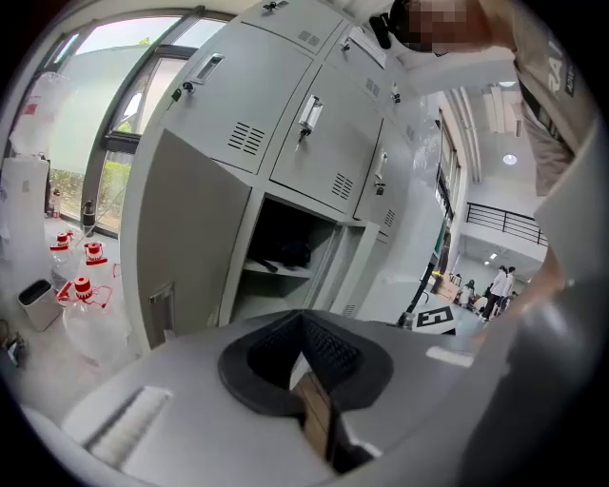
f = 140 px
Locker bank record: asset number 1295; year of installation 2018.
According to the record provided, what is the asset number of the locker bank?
Asset number 1295.
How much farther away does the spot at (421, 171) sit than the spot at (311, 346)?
51.9 centimeters
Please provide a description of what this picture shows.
A fisheye view shows a gripper in front of a bank of grey metal lockers with one compartment open, with large clear bottles with red caps near windows on the left and a person with a blurred face at the upper right.
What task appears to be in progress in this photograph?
A hand-held or robotic gripper appears to be operating at an open locker compartment.
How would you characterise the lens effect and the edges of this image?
Strong fisheye distortion with dark corners.
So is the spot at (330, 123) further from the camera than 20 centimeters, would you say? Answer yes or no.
Yes
